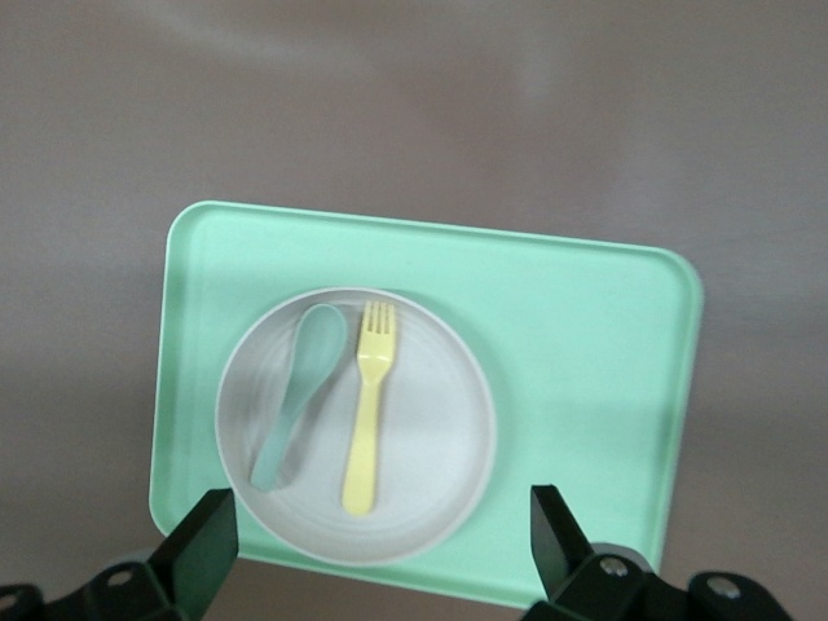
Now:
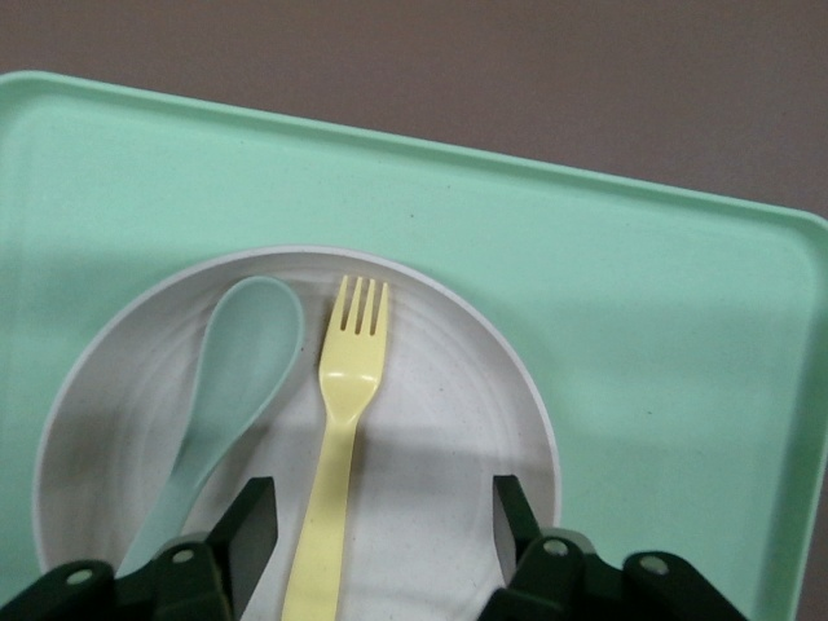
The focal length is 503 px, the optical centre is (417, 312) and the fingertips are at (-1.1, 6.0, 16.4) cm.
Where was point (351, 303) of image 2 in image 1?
[373, 316]
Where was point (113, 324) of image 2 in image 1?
[249, 332]
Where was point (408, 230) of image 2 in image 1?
[406, 272]
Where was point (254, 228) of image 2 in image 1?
[319, 275]
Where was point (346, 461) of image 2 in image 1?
[374, 404]
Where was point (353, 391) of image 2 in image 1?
[376, 366]
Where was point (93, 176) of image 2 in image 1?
[236, 251]
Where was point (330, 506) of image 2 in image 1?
[366, 429]
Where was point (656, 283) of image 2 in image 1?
[564, 297]
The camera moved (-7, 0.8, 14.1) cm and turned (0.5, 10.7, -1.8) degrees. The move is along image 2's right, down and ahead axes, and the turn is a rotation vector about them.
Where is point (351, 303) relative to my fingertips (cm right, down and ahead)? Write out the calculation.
Same point in image 1: (373, 316)
Lens distortion: small
Corrected for the turn = (373, 316) rotated by (-0.5, -10.7, 1.8) degrees = (275, 318)
Disparity in x = 275 − 351 = -76 px
Pixels from centre = 275 − 417 = -142 px
Depth = (focal length × move right − pixels from centre × move ahead) ÷ disparity = (503 × (-7) − (-142) × 14.1) ÷ (-76) = (-3521 − (-2002.2)) ÷ (-76) = -1518.8 ÷ (-76) = 20.0 cm
Right of the camera = (x − centre x) × depth ÷ focal length = (351 − 417) × 20.0 ÷ 503 = -2.6 cm
Down from the camera = (y − centre y) × depth ÷ focal length = (303 − 312) × 20.0 ÷ 503 = -0.4 cm
Offset = (right, down, depth) − fingertips = (-2.6, -0.4, 20.0) − (-1.1, 6.0, 16.4) = (-1.5, -6.4, 3.6) cm
Between the fingers? no
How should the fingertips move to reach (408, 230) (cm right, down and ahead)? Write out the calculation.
Same point in image 1: (406, 272)
Lens distortion: small
Corrected for the turn = (406, 272) rotated by (-0.5, -10.7, 1.8) degrees = (312, 274)
Disparity in x = 312 − 408 = -96 px
Pixels from centre = 312 − 417 = -105 px
Depth = (focal length × move right − pixels from centre × move ahead) ÷ disparity = (503 × (-7) − (-105) × 14.1) ÷ (-96) = (-3521 − (-1480.5)) ÷ (-96) = -2040.5 ÷ (-96) = 21.3 cm
Right of the camera = (x − centre x) × depth ÷ focal length = (408 − 417) × 21.3 ÷ 503 = -0.4 cm
Down from the camera = (y − centre y) × depth ÷ focal length = (230 − 312) × 21.3 ÷ 503 = -3.5 cm
Offset = (right, down, depth) − fingertips = (-0.4, -3.5, 21.3) − (-1.1, 6.0, 16.4) = (0.7, -9.5, 4.9) cm
Between the fingers? no
